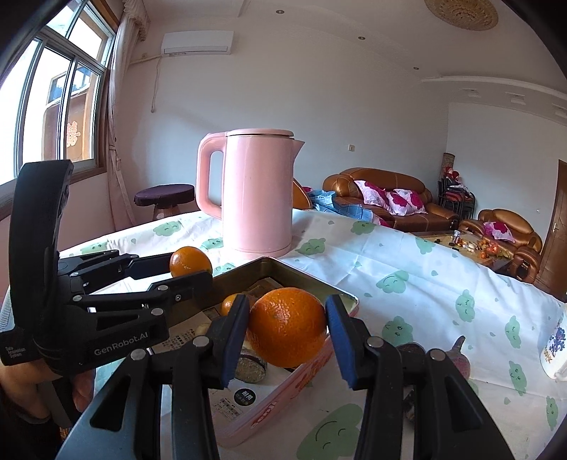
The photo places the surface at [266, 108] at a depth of 7.0 feet.
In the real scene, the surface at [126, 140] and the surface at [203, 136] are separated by 3.0 feet, point to point.
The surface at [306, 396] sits 0.5 feet from the camera.
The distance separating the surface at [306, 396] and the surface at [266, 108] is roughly 8.6 feet.
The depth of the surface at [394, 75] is 7.8 feet.
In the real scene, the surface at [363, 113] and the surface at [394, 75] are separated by 3.6 feet, point to point.
